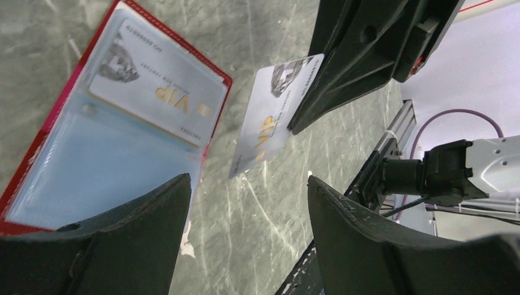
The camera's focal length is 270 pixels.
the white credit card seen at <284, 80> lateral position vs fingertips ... 1.9 cm right.
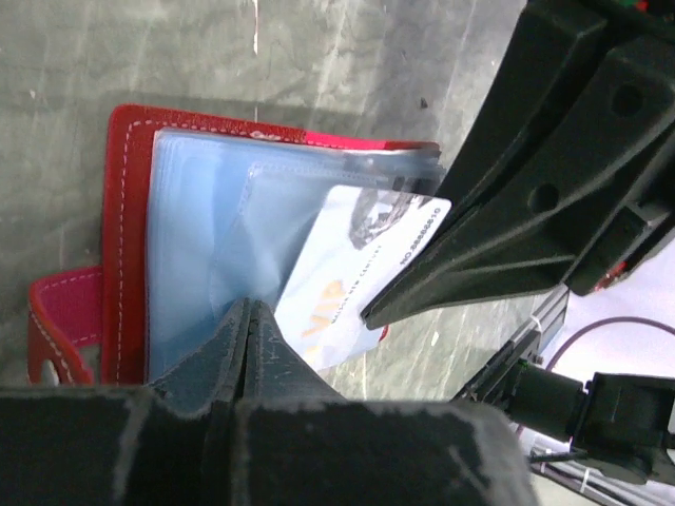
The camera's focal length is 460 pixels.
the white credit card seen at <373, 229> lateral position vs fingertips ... 3.9 cm right.
